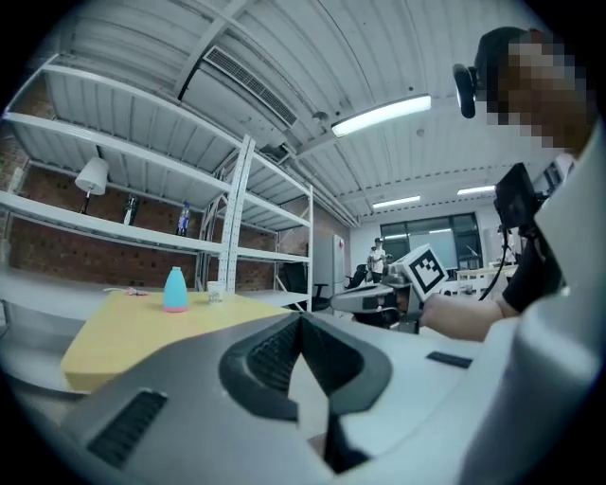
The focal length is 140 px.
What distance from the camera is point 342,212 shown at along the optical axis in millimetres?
3879

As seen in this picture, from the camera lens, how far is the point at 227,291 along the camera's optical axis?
0.839 meters

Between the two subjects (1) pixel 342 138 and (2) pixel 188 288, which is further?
(1) pixel 342 138

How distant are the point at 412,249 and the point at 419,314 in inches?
207.01

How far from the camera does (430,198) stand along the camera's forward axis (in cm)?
333.7

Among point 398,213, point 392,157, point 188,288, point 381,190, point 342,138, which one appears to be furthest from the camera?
point 398,213

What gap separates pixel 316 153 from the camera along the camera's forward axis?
2.298 meters

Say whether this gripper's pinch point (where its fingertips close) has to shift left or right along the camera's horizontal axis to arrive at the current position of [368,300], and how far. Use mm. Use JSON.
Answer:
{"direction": "right", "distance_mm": 88}

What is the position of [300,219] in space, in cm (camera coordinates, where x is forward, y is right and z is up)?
(156.4, -1.9, 25.3)

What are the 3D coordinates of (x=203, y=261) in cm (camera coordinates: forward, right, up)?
(119.8, -94.4, -18.9)

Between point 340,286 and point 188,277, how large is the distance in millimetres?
2288

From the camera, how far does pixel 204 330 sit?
27.0 centimetres

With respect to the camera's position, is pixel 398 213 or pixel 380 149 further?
pixel 398 213

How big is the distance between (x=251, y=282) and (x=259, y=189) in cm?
117.9

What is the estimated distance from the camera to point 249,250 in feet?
3.340

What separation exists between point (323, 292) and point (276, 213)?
64.35 inches

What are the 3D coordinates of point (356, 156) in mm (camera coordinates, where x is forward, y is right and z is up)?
(2303, 992, 1567)

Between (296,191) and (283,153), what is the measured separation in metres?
0.846

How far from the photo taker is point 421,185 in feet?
8.278

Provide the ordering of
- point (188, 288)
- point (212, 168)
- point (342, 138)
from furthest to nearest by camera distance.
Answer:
point (342, 138) > point (212, 168) > point (188, 288)

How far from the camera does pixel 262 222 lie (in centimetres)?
165.6

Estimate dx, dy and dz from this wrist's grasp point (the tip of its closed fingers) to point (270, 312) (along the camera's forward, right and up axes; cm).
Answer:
(36.3, -12.2, -19.6)

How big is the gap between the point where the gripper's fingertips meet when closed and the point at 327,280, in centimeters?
236.7

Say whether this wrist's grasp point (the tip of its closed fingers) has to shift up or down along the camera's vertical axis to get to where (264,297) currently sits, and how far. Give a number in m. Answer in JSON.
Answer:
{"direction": "down", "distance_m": 0.492}

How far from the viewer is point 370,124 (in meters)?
1.288

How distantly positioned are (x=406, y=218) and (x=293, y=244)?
4.203 m

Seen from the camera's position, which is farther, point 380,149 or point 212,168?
point 380,149
